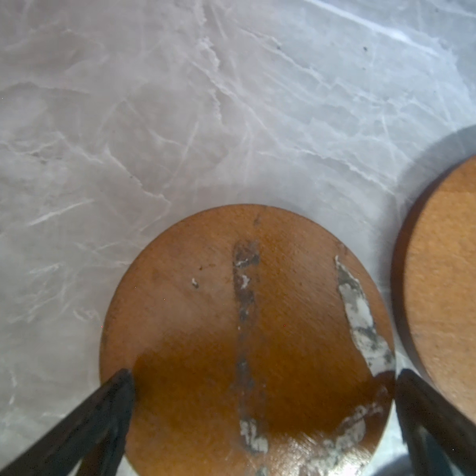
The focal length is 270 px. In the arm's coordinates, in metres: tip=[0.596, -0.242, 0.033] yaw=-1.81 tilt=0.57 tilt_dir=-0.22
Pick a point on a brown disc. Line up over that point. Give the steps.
Brown disc: pixel (233, 336)
Spot straight below the gripper: (263, 387)
Offset right in the picture ≈ -0.010 m
Offset up in the picture ≈ 0.017 m
Picture right, in the arm's axes = (cos(yaw), sin(yaw)) = (cos(-1.81), sin(-1.81)) = (-0.237, -0.972)
Picture up, in the arm's axes = (-sin(yaw), cos(yaw)) = (0.972, -0.237)
Move = offset right × picture right + offset up × picture up = -0.010 × (-0.237, -0.972) + 0.017 × (0.972, -0.237) = (0.019, 0.006) m
New position = tip + move = (0.596, -0.242) + (0.019, 0.006) = (0.615, -0.236) m
Distance to move = √(0.019² + 0.006²) = 0.01992 m
Lined up before the move (within 0.02 m)? 0.01992 < 0.02, so yes
